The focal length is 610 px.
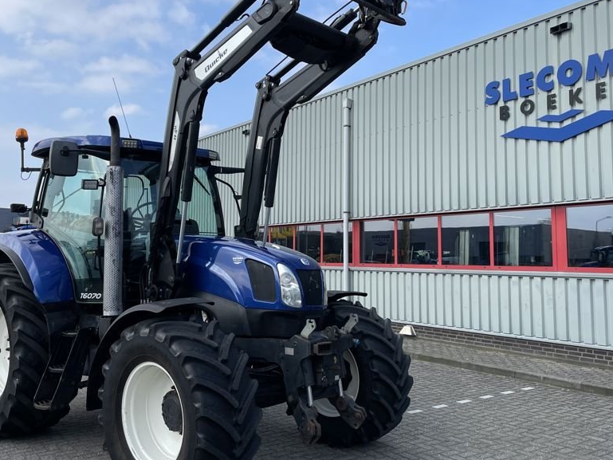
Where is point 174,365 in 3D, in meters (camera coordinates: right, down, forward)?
(-0.77, 0.79, 3.55)

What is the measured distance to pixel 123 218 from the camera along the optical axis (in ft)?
15.5

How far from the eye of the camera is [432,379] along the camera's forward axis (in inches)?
314

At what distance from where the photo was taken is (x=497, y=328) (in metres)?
9.61

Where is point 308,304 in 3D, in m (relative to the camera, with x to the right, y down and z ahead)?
(0.02, 0.53, 4.36)

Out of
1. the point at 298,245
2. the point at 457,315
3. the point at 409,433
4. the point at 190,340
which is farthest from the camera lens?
the point at 298,245

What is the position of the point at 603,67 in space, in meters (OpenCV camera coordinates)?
(4.07, -2.23, 8.36)

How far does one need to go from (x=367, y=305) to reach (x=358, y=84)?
4495 millimetres

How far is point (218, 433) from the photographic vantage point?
11.1 ft

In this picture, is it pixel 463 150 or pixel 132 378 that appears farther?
pixel 463 150

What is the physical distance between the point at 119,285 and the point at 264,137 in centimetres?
171

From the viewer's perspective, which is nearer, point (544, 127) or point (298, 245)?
point (544, 127)

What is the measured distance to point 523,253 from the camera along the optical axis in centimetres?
937

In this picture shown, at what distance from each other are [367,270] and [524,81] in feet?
15.2

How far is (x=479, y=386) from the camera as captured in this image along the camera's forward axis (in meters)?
7.63

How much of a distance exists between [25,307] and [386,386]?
291 cm

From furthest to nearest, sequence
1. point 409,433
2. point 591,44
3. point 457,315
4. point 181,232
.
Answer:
point 457,315
point 591,44
point 409,433
point 181,232

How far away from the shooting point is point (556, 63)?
8.94 metres

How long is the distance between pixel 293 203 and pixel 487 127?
5277 mm

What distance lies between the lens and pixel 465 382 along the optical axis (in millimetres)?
7861

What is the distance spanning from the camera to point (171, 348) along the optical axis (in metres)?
3.58

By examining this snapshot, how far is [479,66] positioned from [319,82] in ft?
20.2
